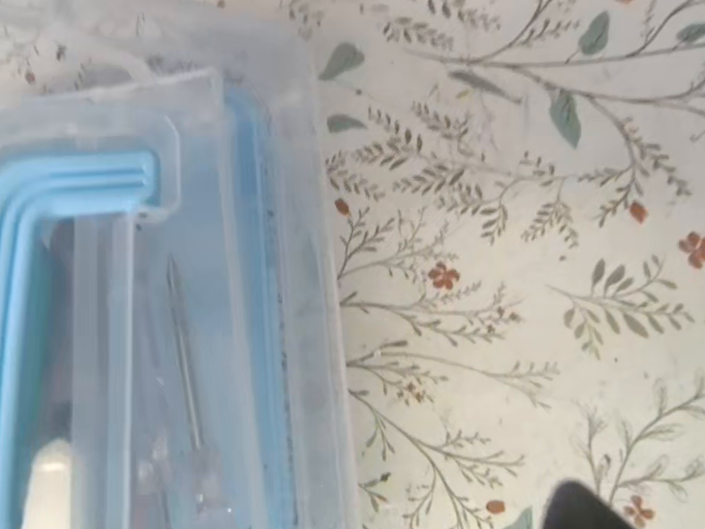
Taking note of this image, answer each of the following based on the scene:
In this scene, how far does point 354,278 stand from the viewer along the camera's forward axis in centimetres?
33.4

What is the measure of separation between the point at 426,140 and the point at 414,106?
2.1 cm

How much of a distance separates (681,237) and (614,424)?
9.8cm

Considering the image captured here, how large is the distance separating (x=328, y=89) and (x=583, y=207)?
15.2 cm

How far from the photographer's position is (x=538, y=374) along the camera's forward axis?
329mm

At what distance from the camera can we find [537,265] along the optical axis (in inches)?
13.41

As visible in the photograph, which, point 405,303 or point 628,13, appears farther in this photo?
point 628,13

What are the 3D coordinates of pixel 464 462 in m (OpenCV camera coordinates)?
(0.050, 0.086, 0.319)

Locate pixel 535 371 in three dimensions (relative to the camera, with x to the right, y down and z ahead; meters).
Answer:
(0.087, 0.046, 0.329)

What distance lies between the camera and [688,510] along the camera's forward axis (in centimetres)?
32.0

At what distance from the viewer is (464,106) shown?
0.358m

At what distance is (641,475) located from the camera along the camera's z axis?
322 mm

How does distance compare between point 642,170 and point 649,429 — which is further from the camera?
point 642,170

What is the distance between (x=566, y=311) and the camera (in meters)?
0.336

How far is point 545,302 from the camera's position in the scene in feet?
1.104

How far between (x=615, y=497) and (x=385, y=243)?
150 mm
